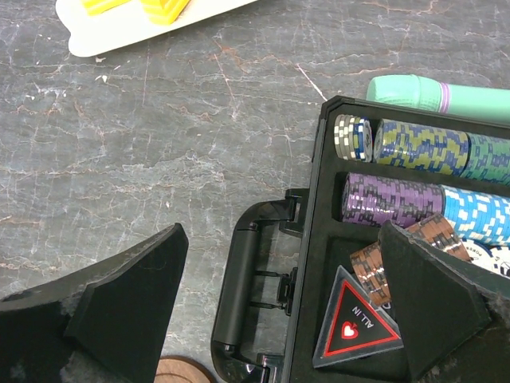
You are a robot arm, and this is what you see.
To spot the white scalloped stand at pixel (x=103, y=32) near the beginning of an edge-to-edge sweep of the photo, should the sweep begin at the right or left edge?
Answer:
Left
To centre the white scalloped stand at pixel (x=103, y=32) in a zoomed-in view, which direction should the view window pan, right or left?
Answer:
Left
